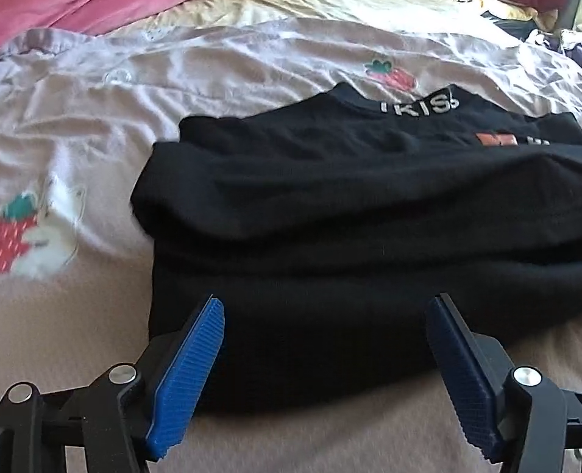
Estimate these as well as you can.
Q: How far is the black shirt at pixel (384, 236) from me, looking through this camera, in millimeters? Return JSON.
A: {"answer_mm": 161}
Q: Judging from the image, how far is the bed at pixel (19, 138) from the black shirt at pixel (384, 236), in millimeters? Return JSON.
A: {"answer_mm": 350}
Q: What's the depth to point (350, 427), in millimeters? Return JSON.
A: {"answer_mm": 146}
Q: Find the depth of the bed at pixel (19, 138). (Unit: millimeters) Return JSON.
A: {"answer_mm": 291}
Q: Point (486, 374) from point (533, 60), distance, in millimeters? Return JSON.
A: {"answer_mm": 659}
